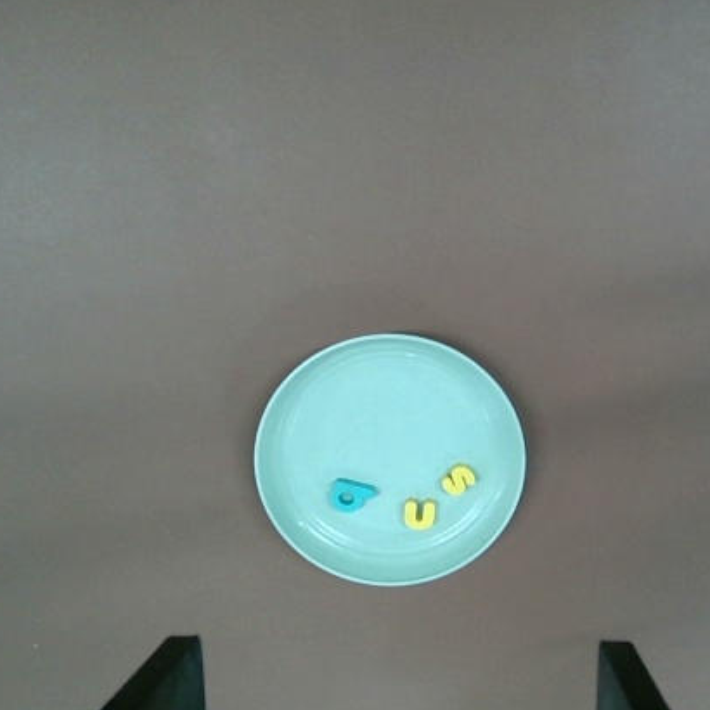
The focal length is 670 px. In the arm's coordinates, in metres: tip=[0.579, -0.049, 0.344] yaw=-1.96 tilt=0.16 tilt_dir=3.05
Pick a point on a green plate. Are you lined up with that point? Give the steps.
Green plate: pixel (395, 400)
Where the gripper would land: (409, 370)
Offset right in the image: about -0.010 m
Offset up in the image: about -0.023 m
Image right, in the arm's axes = (cos(yaw), sin(yaw)) = (cos(-1.96), sin(-1.96)) = (-0.379, -0.925)
Image up, in the arm's axes = (-sin(yaw), cos(yaw)) = (0.925, -0.379)
Move = offset right * image right + offset up * image up = -0.010 * (-0.379, -0.925) + (-0.023) * (0.925, -0.379) = (-0.017, 0.018) m
Target = tip + move = (0.579, -0.049) + (-0.017, 0.018) = (0.562, -0.031) m
Distance to move = sqrt((-0.017)^2 + 0.018^2) = 0.025 m
Lined up (within 0.02 m)? 0.025 >= 0.02, so no
